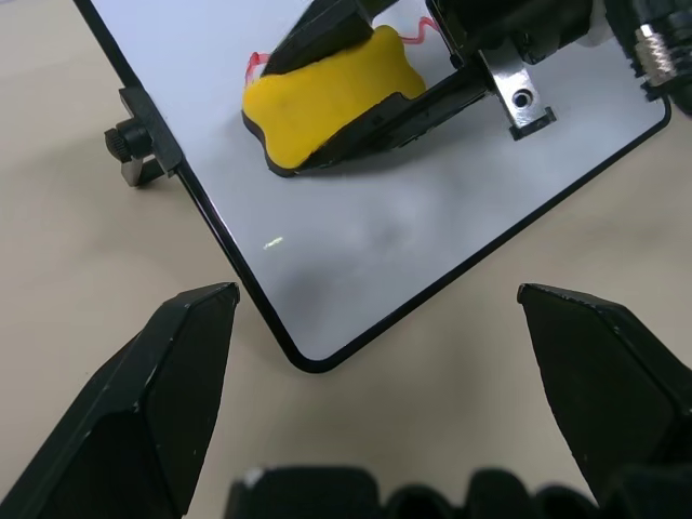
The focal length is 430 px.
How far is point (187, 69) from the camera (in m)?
0.162
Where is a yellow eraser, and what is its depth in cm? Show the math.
Pixel: (298, 107)
Edges: (261, 132), (404, 53)
Size in pixels = sqrt((404 - 261)^2 + (132 - 53)^2) = 163 px
Physical size ≈ 6.5 cm
Distance from the camera = focal length * physical size / size in pixels = 430 * 6.5 / 163 = 17.1 cm
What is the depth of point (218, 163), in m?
0.162
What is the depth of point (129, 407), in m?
0.058
